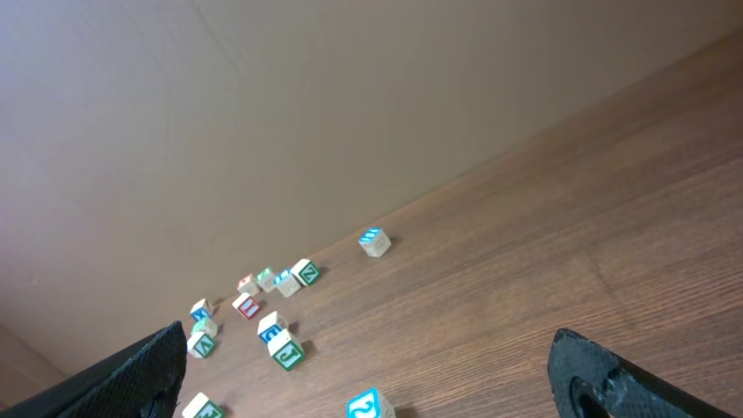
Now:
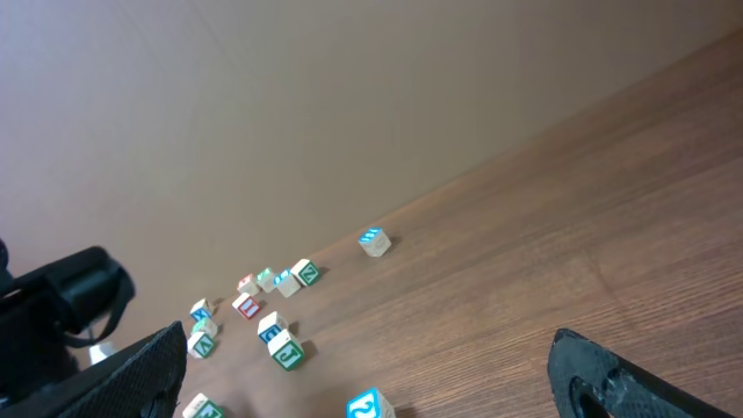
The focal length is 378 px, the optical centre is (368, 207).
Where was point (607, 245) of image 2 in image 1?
[607, 245]
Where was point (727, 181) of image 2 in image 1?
[726, 182]
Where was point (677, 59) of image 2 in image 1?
[676, 60]
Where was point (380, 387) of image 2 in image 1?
[380, 387]
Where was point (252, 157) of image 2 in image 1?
[252, 157]
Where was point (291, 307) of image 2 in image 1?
[291, 306]
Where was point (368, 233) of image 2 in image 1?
[368, 234]
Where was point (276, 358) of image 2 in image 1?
[276, 358]
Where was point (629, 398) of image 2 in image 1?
on the gripper
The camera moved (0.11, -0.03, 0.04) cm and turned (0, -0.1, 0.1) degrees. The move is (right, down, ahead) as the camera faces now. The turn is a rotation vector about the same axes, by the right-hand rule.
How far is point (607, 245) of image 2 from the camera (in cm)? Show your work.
Same point in image 1: (607, 245)
Lens distortion: small
With the camera's turn undone = (607, 245) rotated by (0, 0.1, -0.1) degrees = (608, 245)
Disparity in x = 608 - 607 = 1 px, too small to triangulate
Depth by eye ≈ 32.7 cm
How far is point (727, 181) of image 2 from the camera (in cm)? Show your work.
Same point in image 1: (726, 182)
Lens distortion: small
With the camera's turn undone = (726, 182) rotated by (0, 0.1, -0.1) degrees = (727, 181)
Disparity in x = 727 - 727 = 0 px, too small to triangulate
Depth by eye ≈ 31.2 cm
